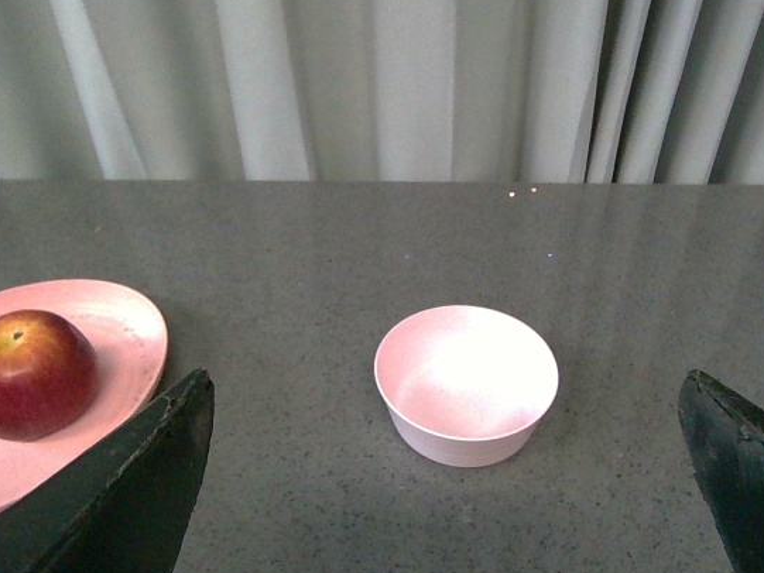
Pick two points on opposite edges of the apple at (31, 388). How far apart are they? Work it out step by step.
Actual span: about 8.5 cm
Edges: (1, 315), (50, 432)
Span in the image = sqrt((50 - 1)^2 + (432 - 315)^2) = 127 px
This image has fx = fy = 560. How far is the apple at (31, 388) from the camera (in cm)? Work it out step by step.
Distance from the camera = focal length * actual span / span in the image = 560 * 8.5 / 127 = 37.5 cm
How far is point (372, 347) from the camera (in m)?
0.459
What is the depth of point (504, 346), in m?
0.424
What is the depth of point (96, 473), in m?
0.072
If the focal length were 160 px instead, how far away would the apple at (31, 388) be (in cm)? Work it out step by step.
Distance from the camera = focal length * actual span / span in the image = 160 * 8.5 / 127 = 10.7 cm
